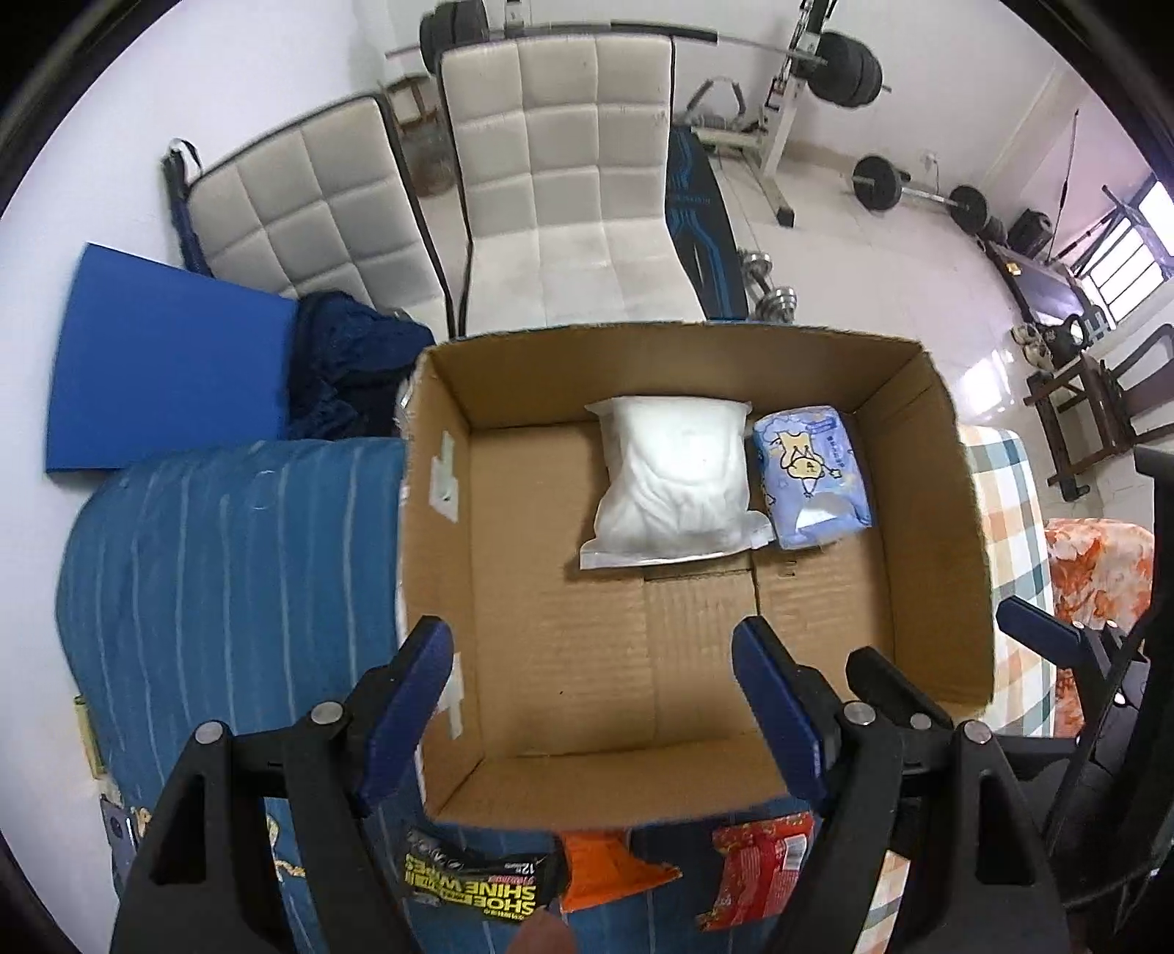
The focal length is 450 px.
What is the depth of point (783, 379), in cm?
27.9
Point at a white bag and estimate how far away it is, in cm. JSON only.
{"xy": [674, 501], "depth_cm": 26.1}
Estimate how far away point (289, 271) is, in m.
0.575
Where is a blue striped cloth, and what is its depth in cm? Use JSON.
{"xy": [226, 584], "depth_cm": 28.0}
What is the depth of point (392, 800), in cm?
25.5
